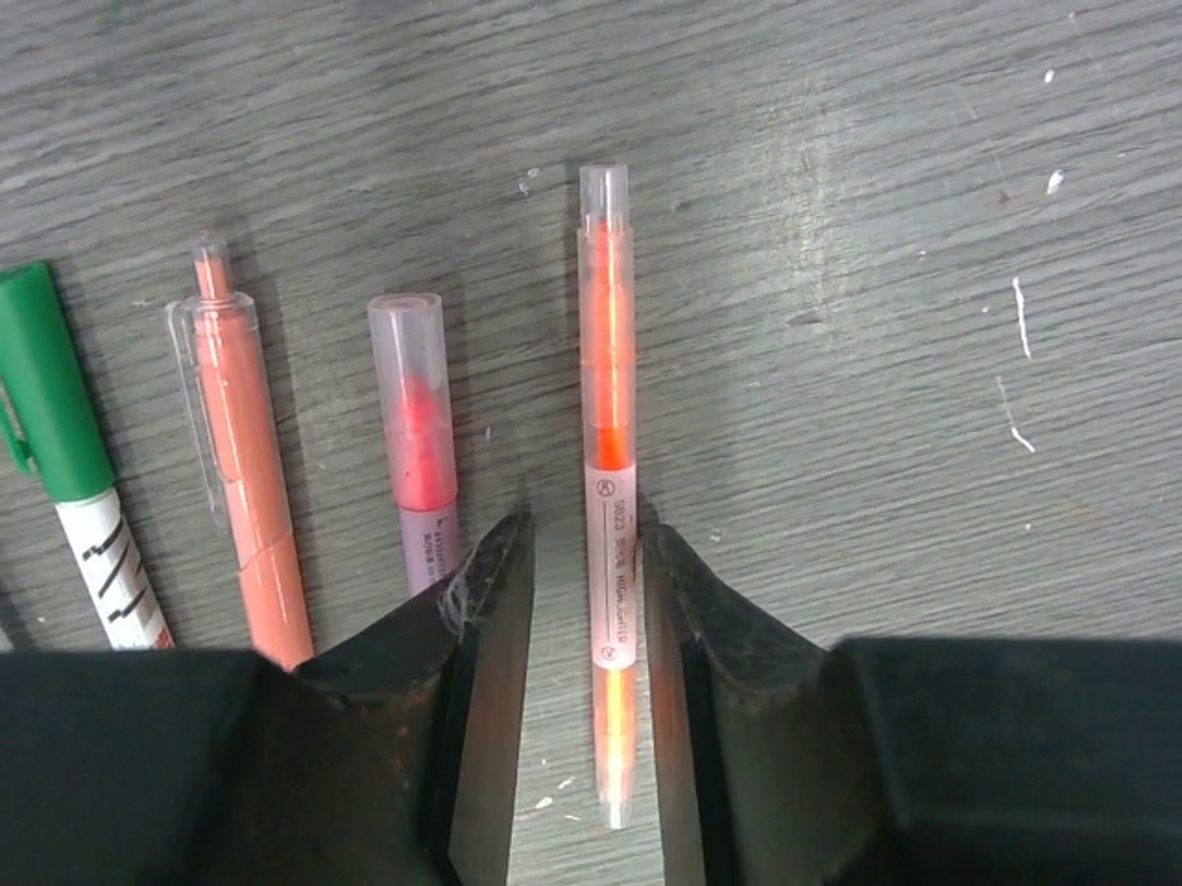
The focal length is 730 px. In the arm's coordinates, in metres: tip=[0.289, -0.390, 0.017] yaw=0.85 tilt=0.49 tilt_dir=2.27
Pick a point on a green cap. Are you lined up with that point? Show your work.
Green cap: pixel (39, 364)
Where the gripper would land: (581, 528)
Offset right in the image ≈ -0.094 m
Offset up in the image ≈ 0.037 m
Image right, in the arm's axes = (cos(yaw), sin(yaw)) = (cos(0.85), sin(0.85)) = (0.660, 0.751)
Image up, in the arm's axes = (-sin(yaw), cos(yaw)) = (-0.751, 0.660)
Move = offset right × image right + offset up × image up = -0.094 × (0.660, 0.751) + 0.037 × (-0.751, 0.660) = (-0.090, -0.046) m
Target = tip + move = (0.289, -0.390) + (-0.090, -0.046) = (0.199, -0.436) m
Length of the move = √((-0.090)² + (-0.046)²) = 0.101 m
Lined up (within 0.02 m)? 0.101 ≥ 0.02, so no
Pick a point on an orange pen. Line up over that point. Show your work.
Orange pen: pixel (604, 235)
Where the gripper would land: (581, 528)
Offset right in the image ≈ 0.003 m
Offset up in the image ≈ 0.059 m
Image right, in the arm's axes = (cos(yaw), sin(yaw)) = (cos(0.85), sin(0.85)) = (0.660, 0.751)
Image up, in the arm's axes = (-sin(yaw), cos(yaw)) = (-0.751, 0.660)
Move = offset right × image right + offset up × image up = 0.003 × (0.660, 0.751) + 0.059 × (-0.751, 0.660) = (-0.042, 0.041) m
Target = tip + move = (0.289, -0.390) + (-0.042, 0.041) = (0.247, -0.349) m
Length of the move = √((-0.042)² + 0.041²) = 0.059 m
Lined up to begin with (within 0.02 m)? 0.059 ≥ 0.02, so no
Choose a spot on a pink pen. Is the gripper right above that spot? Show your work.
Pink pen: pixel (403, 322)
Where the gripper would land: (581, 528)
Offset right in the image ≈ -0.030 m
Offset up in the image ≈ 0.045 m
Image right, in the arm's axes = (cos(yaw), sin(yaw)) = (cos(0.85), sin(0.85)) = (0.660, 0.751)
Image up, in the arm's axes = (-sin(yaw), cos(yaw)) = (-0.751, 0.660)
Move = offset right × image right + offset up × image up = -0.030 × (0.660, 0.751) + 0.045 × (-0.751, 0.660) = (-0.054, 0.007) m
Target = tip + move = (0.289, -0.390) + (-0.054, 0.007) = (0.235, -0.383) m
Length of the move = √((-0.054)² + 0.007²) = 0.054 m
Lined up (within 0.02 m)? 0.054 ≥ 0.02, so no
